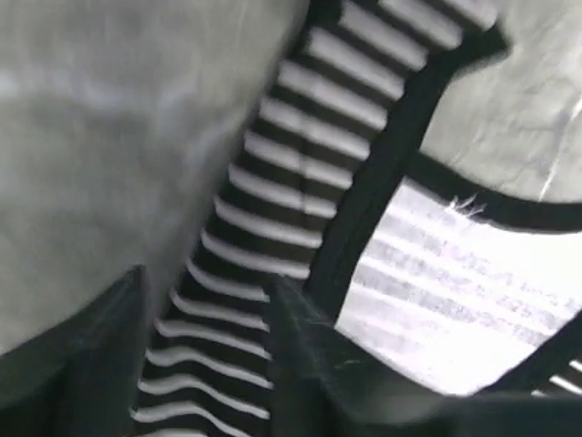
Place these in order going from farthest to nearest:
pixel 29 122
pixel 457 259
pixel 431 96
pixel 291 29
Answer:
pixel 457 259, pixel 431 96, pixel 291 29, pixel 29 122

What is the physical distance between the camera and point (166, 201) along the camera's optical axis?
153mm

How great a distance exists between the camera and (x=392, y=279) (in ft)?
0.659

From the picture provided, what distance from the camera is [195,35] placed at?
142mm

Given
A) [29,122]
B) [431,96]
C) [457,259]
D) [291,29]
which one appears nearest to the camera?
[29,122]

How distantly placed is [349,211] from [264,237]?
0.029 m

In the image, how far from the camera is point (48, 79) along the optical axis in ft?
0.422

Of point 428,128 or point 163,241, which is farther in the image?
point 428,128

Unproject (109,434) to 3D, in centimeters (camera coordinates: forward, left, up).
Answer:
(10.0, 3.3, -3.9)

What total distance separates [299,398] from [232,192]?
0.089 metres

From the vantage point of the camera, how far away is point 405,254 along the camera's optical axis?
0.200 meters

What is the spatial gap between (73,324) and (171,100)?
68 millimetres

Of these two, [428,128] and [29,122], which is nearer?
[29,122]

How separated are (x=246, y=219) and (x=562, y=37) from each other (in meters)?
0.125

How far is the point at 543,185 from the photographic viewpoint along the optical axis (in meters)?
0.220

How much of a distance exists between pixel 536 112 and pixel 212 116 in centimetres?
11.9

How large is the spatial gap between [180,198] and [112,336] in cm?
6.1

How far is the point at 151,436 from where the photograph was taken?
17.6 centimetres

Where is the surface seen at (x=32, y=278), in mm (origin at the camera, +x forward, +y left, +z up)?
(143, 68, -16)

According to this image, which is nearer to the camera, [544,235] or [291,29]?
[291,29]

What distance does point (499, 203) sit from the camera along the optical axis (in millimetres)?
213

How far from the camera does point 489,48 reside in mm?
184

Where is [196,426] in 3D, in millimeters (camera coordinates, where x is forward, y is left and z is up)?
(182, 31, -67)
